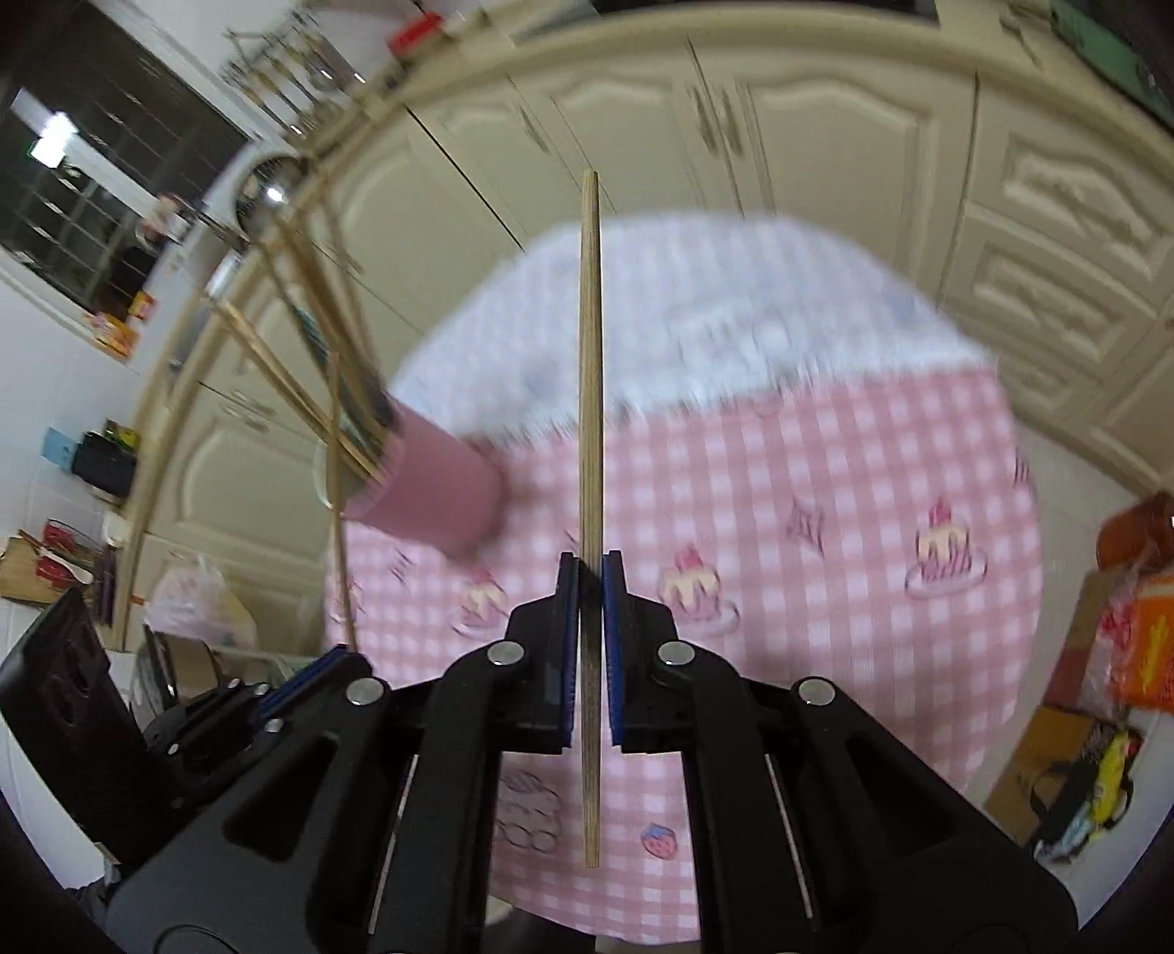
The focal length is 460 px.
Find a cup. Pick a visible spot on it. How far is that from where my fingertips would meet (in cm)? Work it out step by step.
Where the fingertips would meet: pixel (595, 577), depth ≈ 12.9 cm
Cup: pixel (432, 499), depth ≈ 26.7 cm
Forward = object depth − fingertip depth = 26.7 − 12.9 = 13.8 cm
Right of the fingertips ≈ -9.9 cm
Down from the fingertips ≈ -0.8 cm
Straight-line distance = √(forward² + right² + down²) = √(13.8² + (-9.9)² + (-0.8)²) = 17.0 cm
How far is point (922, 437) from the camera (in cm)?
21.8
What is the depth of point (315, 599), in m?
1.253
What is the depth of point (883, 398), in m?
0.236
